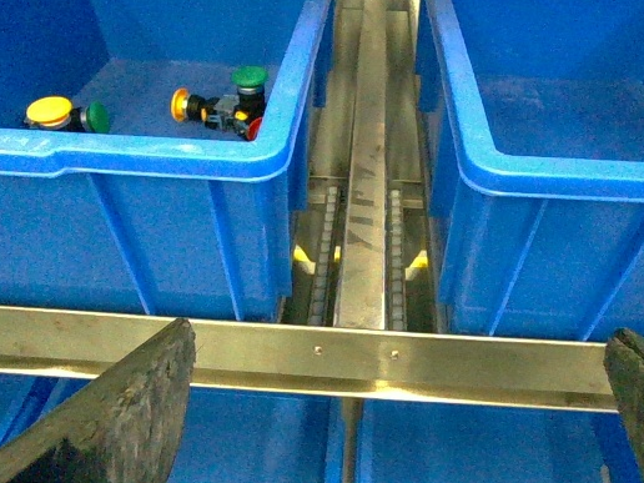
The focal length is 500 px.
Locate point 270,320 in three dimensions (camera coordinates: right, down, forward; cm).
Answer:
(-3.7, 5.7, 37.0)

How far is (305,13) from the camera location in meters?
0.414

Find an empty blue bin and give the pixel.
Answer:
[598, 174]

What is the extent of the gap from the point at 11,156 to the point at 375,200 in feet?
0.921

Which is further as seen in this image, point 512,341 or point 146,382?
point 512,341

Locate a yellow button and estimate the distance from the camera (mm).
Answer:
(48, 112), 517 mm

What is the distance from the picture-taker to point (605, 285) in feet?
1.002

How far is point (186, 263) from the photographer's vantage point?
33.3 cm

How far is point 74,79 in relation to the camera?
63.4 cm

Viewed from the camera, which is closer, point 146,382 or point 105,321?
point 146,382

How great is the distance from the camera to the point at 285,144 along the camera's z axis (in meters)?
0.269

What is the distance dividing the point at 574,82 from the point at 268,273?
1.848 ft

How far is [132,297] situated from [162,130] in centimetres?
27.9

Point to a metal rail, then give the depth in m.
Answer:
(368, 235), 0.421 m

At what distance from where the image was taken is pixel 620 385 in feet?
0.300

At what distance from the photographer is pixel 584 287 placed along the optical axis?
1.023 ft

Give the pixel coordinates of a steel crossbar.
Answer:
(361, 355)

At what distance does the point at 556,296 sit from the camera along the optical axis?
322 millimetres

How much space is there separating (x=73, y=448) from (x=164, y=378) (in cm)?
2.1

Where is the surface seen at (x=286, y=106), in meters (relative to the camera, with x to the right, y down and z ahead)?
(-0.021, -0.082, 0.302)

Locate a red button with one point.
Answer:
(253, 130)

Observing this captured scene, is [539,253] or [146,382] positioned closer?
[146,382]
